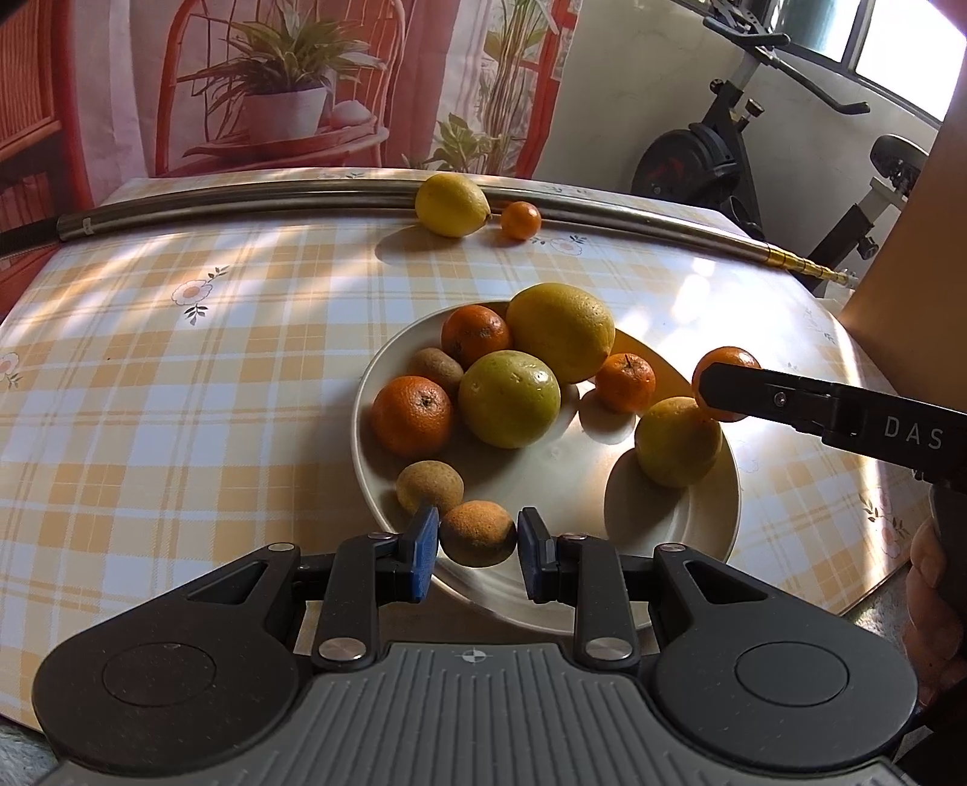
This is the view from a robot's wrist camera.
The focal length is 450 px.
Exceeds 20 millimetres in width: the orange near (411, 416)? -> Yes.
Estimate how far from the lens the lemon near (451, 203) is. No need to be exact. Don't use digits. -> Three hundred thirty-eight millimetres.
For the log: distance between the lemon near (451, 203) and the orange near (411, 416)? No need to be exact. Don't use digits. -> Two hundred twenty-three millimetres.
